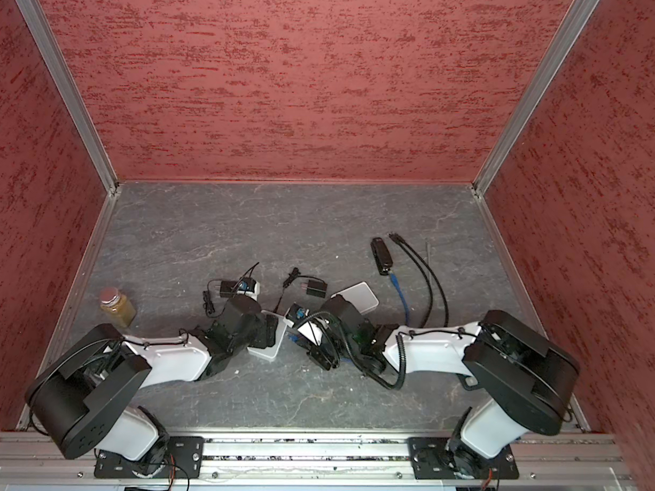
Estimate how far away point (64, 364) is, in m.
0.443
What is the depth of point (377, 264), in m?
1.039
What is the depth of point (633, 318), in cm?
73.8
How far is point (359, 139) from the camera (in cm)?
113.7
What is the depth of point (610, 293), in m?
0.791
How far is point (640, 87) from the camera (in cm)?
73.2
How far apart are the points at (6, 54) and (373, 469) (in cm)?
110.9
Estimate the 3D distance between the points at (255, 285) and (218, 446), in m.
0.325
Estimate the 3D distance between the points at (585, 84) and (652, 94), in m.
0.176
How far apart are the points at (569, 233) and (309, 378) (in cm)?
69.4
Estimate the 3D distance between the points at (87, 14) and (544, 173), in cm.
117.3
